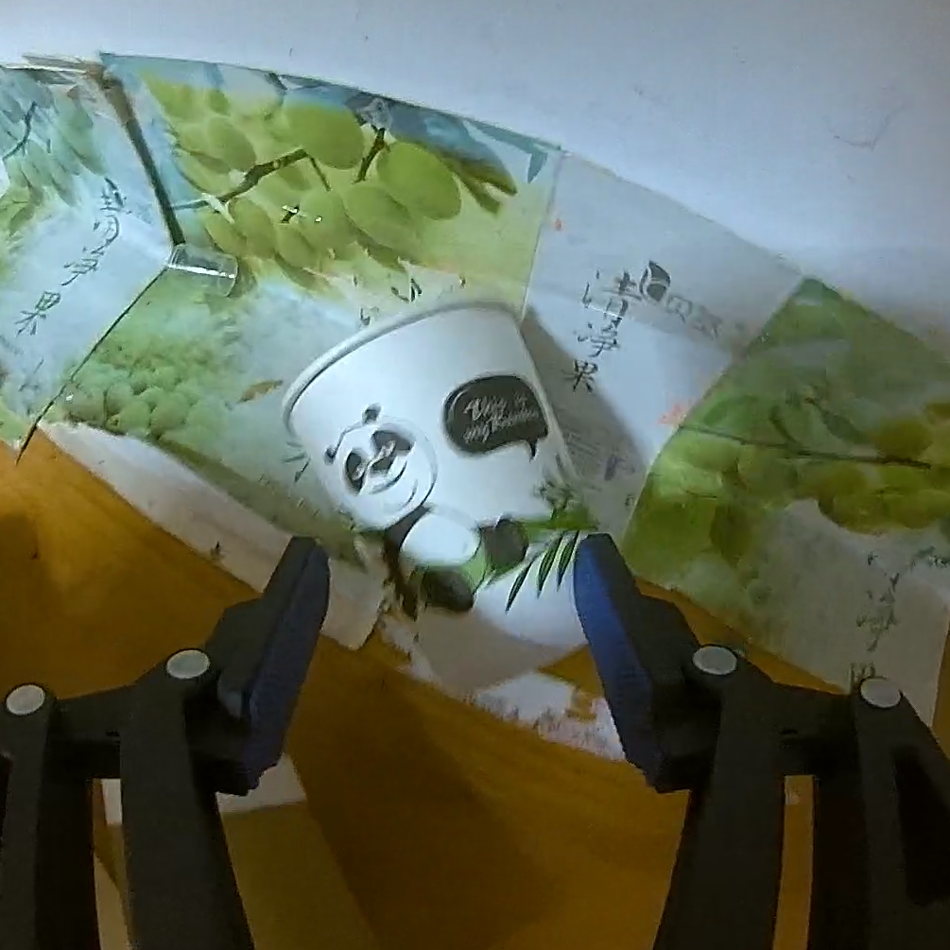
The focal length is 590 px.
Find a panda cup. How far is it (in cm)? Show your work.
Location: (431, 437)
Opposite edges: (382, 323), (519, 672)
Apparent span = √((519 − 382)² + (672 − 323)²) = 375 px
Actual span ≈ 8.6 cm
Depth = focal length × actual span / apparent span = 590 × 8.6 / 375 = 13.5 cm
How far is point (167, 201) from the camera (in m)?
0.205
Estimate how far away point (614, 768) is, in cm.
14.5
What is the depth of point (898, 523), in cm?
14.8
